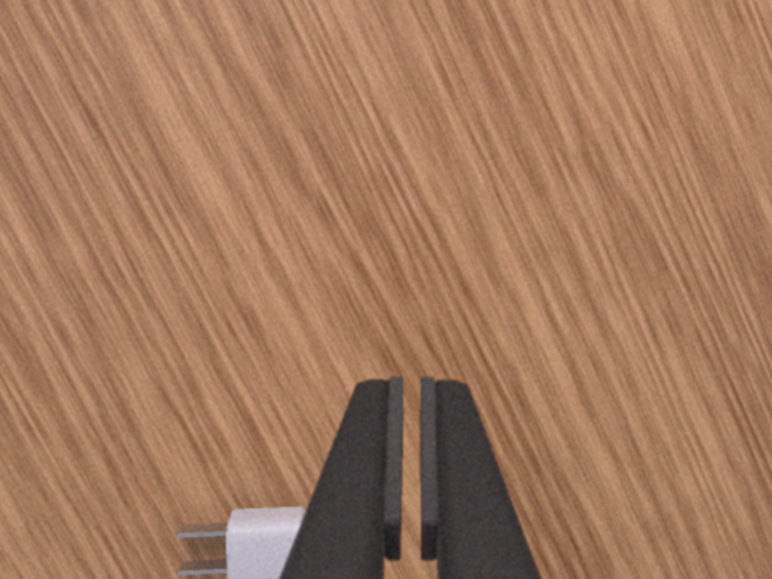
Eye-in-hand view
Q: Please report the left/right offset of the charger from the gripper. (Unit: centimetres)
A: left: 5.3
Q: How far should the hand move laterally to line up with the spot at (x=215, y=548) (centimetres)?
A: left: 6.8
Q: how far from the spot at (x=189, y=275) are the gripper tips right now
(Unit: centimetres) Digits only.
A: 13.0
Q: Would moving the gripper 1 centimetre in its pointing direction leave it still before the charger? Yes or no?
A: Yes.
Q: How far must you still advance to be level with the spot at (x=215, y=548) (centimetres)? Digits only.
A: 3.9
